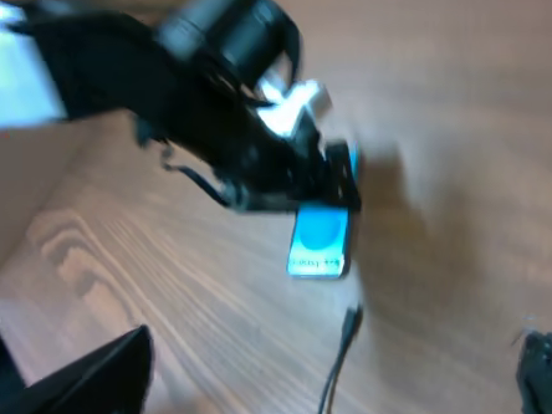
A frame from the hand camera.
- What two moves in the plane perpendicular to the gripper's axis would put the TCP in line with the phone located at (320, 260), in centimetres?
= left: 1.8 / down: 14.5
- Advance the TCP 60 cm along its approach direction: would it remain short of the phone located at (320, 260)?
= Nope
